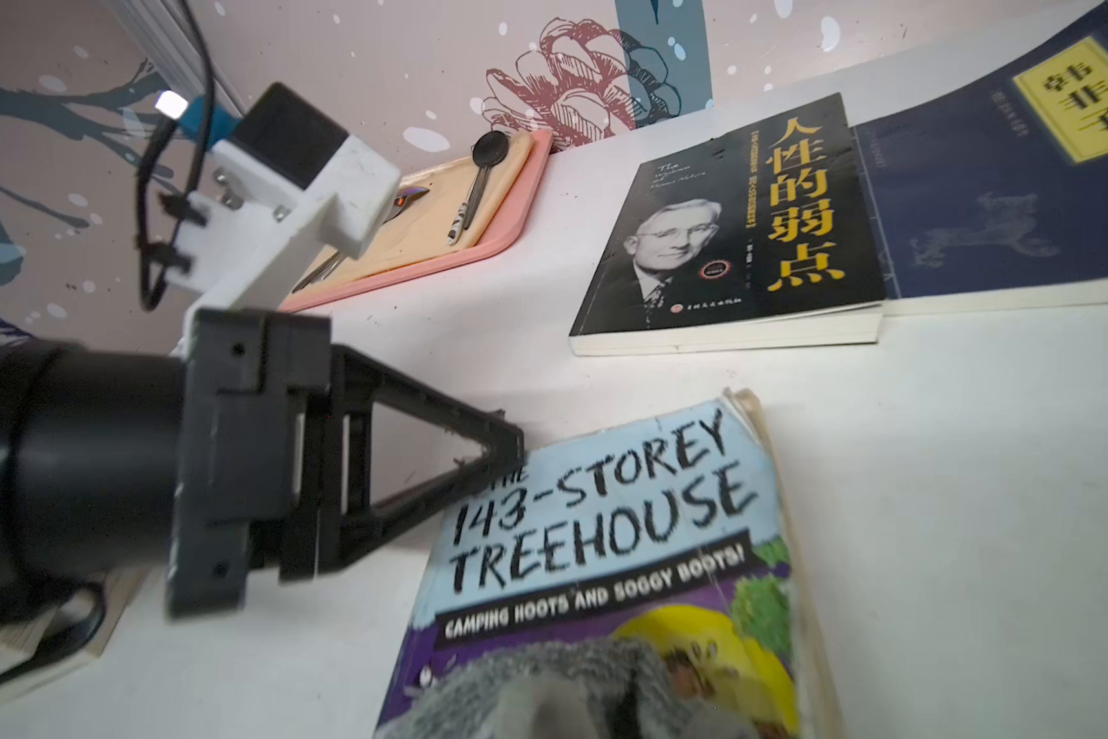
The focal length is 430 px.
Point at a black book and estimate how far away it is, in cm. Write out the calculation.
Pixel: (740, 249)
Edges: (613, 229), (868, 217)
Size in pixels = √((868 − 613)² + (229 − 217)²) = 255 px
Physical size ≈ 13.5 cm
Depth = focal length × physical size ÷ size in pixels = 430 × 13.5 ÷ 255 = 22.8 cm
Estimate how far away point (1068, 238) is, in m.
0.158
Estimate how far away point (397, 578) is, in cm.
18.5
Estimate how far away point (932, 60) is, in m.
0.299
